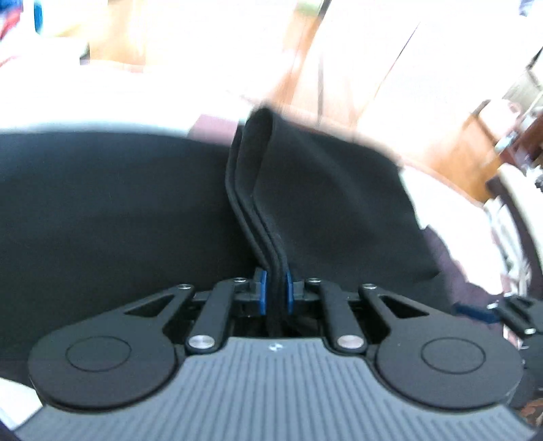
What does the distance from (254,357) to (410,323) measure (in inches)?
1.99

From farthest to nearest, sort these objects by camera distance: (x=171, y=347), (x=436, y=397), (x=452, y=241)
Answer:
1. (x=452, y=241)
2. (x=171, y=347)
3. (x=436, y=397)

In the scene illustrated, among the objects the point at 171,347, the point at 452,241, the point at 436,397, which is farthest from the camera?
the point at 452,241

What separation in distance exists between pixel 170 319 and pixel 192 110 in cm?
29.9

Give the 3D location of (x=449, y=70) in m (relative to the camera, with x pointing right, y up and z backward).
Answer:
(0.973, 0.867, -0.963)

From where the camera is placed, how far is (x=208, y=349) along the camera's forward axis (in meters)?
0.06

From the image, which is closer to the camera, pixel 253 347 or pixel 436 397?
pixel 436 397

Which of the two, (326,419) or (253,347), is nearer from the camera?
(326,419)

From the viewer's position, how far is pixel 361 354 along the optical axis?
6.2 cm

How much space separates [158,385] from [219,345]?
2.3cm

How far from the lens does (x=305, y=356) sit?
62 mm

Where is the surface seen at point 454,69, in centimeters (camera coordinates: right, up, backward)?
(100.9, 87.6, -94.5)

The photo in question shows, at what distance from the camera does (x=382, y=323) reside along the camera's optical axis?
0.07m

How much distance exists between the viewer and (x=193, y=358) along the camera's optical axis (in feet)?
0.20

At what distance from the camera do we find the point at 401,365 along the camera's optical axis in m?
0.05

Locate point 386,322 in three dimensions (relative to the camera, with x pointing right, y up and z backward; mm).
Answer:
(36, -32, -74)

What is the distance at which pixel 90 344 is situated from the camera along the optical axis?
0.06m

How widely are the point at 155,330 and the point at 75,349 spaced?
0.093ft

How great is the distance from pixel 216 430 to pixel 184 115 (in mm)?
327

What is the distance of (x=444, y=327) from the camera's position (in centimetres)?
6.5

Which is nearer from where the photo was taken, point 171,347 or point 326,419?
point 326,419

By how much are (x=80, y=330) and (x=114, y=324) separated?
1.3 centimetres

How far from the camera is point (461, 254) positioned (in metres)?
0.31
